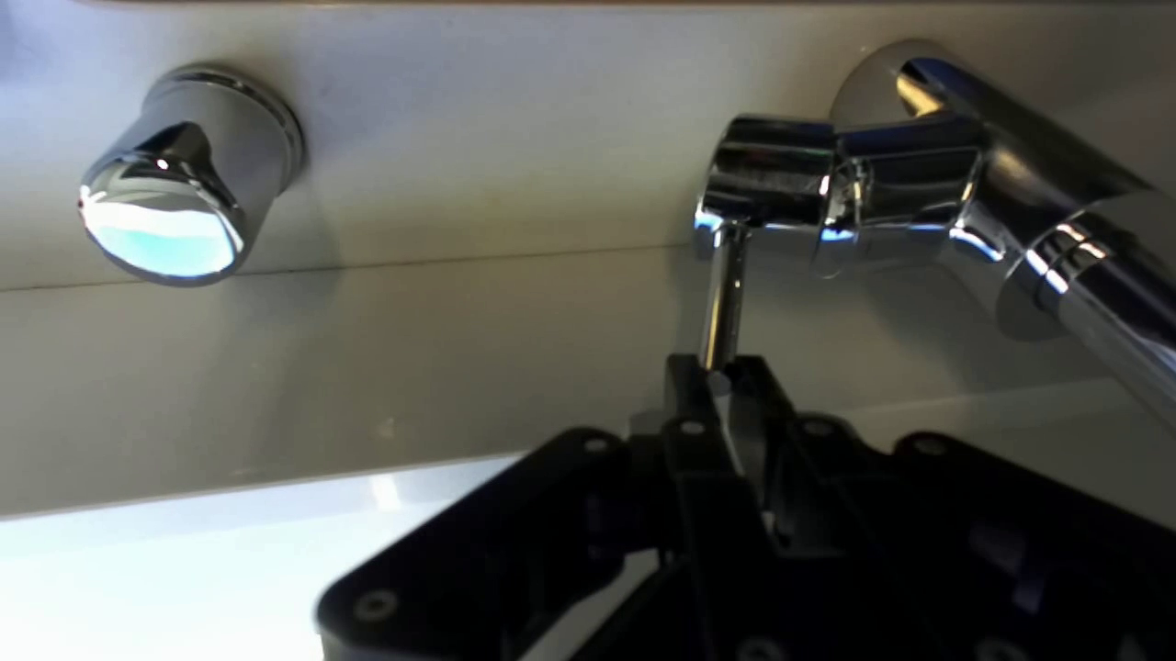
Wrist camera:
How long does the short chrome cap measure from end to end? ~70 millimeters
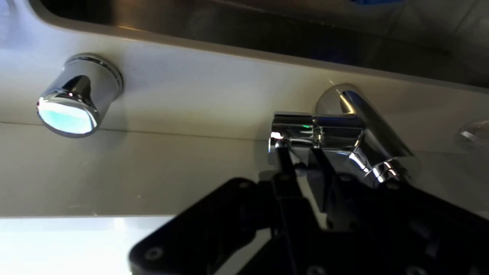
How long does the separate chrome stub measure from end to end? ~68 millimeters
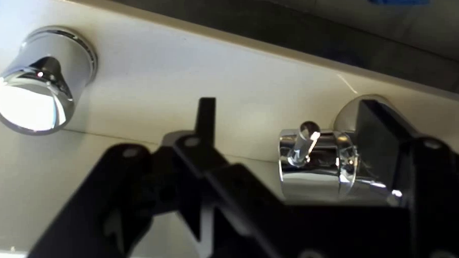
How long does the chrome cap measure from end to end? ~69 millimeters
